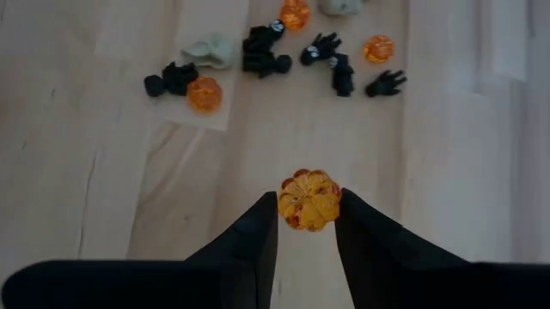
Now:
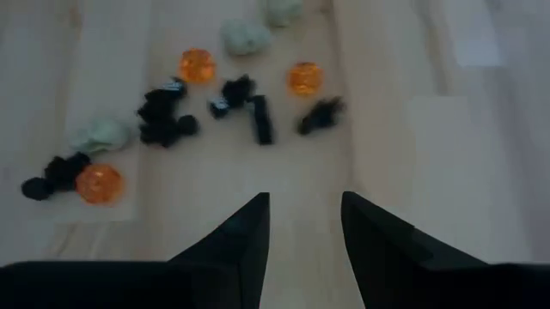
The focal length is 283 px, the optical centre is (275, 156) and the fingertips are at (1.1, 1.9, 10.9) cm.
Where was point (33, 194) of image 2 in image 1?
[153, 89]
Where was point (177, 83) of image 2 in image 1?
[280, 25]
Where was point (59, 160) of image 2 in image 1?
[173, 66]
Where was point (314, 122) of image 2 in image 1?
[381, 89]
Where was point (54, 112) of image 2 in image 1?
[170, 21]
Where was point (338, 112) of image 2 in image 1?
[399, 85]
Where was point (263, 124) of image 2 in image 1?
[341, 79]
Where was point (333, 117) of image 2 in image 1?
[396, 89]
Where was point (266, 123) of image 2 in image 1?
[343, 79]
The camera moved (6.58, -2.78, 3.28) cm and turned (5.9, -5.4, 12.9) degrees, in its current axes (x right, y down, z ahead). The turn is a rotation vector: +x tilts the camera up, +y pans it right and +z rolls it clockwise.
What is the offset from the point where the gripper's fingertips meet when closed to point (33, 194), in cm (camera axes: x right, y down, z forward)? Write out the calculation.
Same point in image 1: (153, 89)
Lens distortion: small
Corrected for the turn = (153, 89) rotated by (-5.9, 5.4, -12.9) degrees = (177, 145)
Parallax in x = 177 - 33 = 144 px
Pixels from centre = 177 - 275 = -98 px
Depth = (focal length × move right - pixels from centre × move ahead) / parallax = (283 × 6.58 - (-98) × 3.28) / 144 = (1862.14 - (-321.44)) / 144 = 2183.58 / 144 = 15.2 cm
Right of the camera ≈ -13.2 cm
Down from the camera ≈ 2.1 cm
Offset = (right, down, depth) - fingertips = (-13.2, 2.1, 15.2) - (1.1, 1.9, 10.9) = (-14.3, 0.2, 4.3) cm
Is that point where the fingertips would close? no
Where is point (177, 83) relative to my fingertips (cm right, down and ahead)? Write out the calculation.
Same point in image 1: (280, 25)
Lens distortion: small
Corrected for the turn = (280, 25) rotated by (-5.9, 5.4, -12.9) degrees = (281, 58)
Parallax in x = 281 - 177 = 104 px
Pixels from centre = 281 - 275 = 6 px
Depth = (focal length × move right - pixels from centre × move ahead) / parallax = (283 × 6.58 - 6 × 3.28) / 104 = (1862.14 - 19.68) / 104 = 1842.46 / 104 = 17.7 cm
Right of the camera = (x - centre x) × depth / focal length = (177 - 275) × 17.7 / 283 = -6.1 cm
Down from the camera = (y - centre y) × depth / focal length = (83 - 156) × 17.7 / 283 = -4.6 cm
Offset = (right, down, depth) - fingertips = (-6.1, -4.6, 17.7) - (1.1, 1.9, 10.9) = (-7.2, -6.5, 6.8) cm
Is that point where the fingertips would close? no
